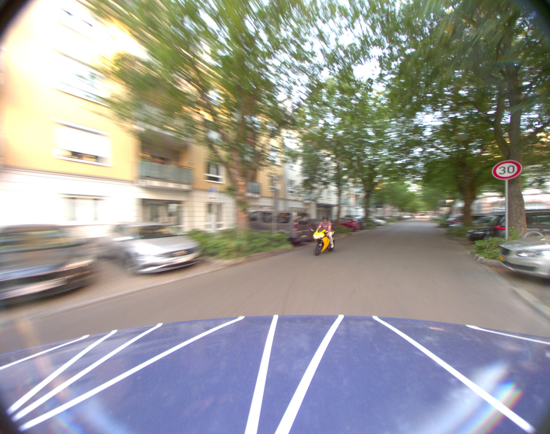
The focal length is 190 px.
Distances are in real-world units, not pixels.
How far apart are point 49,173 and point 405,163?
20.5 meters

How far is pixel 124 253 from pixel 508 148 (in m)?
12.9

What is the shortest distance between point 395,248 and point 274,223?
21.9 feet

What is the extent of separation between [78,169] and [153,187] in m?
2.81

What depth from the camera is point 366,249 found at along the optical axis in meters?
10.3

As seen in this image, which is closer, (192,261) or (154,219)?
(192,261)

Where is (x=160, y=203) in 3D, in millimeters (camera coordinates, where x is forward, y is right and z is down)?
(12304, -7339, -1025)

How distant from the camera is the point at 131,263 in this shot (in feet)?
17.3

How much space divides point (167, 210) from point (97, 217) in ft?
15.8

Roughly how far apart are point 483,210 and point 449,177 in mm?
24738

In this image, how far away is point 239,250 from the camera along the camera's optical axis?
23.9 ft

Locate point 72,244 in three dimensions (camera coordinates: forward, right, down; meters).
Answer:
(4.91, -5.19, 0.65)

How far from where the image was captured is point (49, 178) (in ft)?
25.3

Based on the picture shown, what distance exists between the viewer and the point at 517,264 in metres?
4.37

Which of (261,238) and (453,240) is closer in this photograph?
(261,238)

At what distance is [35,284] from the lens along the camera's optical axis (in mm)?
3516

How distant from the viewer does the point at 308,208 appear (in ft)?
81.1

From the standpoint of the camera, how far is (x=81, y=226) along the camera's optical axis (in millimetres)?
8570

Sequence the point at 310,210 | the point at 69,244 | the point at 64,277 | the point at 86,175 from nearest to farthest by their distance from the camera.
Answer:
1. the point at 64,277
2. the point at 69,244
3. the point at 86,175
4. the point at 310,210

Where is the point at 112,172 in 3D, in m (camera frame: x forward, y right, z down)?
(9.31, -7.87, -2.26)

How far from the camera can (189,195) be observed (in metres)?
12.2

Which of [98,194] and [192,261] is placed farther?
[98,194]

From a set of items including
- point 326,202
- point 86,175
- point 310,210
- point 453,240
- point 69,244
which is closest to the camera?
point 69,244
